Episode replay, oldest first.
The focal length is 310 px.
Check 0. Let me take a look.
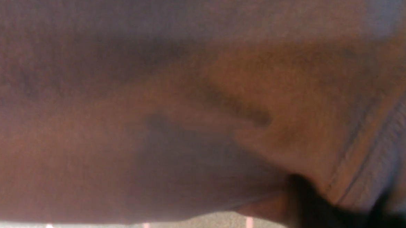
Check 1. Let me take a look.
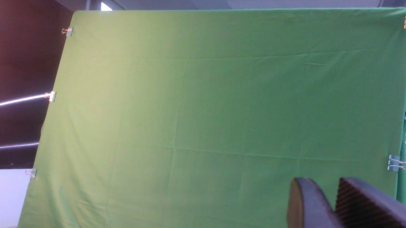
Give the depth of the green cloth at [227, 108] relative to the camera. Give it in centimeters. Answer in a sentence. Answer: From the look of it, the green cloth at [227, 108] is 79.8 centimeters from the camera.
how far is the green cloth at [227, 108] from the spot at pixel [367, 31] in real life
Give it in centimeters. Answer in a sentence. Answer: distance from the spot at pixel [367, 31] to the green cloth at [227, 108] is roughly 36.0 centimeters
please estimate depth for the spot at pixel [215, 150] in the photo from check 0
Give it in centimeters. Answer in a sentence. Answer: The spot at pixel [215, 150] in the photo from check 0 appears at a camera distance of 14.0 centimeters.
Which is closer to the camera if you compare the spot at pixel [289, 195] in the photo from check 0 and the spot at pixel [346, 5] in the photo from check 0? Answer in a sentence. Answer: Measured from the camera, the closer of the spot at pixel [289, 195] in the photo from check 0 and the spot at pixel [346, 5] in the photo from check 0 is the spot at pixel [289, 195] in the photo from check 0.
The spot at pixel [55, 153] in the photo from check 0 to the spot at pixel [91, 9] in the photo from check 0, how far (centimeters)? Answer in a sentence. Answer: A straight line from the spot at pixel [55, 153] in the photo from check 0 to the spot at pixel [91, 9] in the photo from check 0 would be 6.8 centimeters long.
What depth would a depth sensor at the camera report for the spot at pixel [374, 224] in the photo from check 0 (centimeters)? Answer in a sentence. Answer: The distance between the camera and the spot at pixel [374, 224] in the photo from check 0 comes out to 8.7 centimeters.
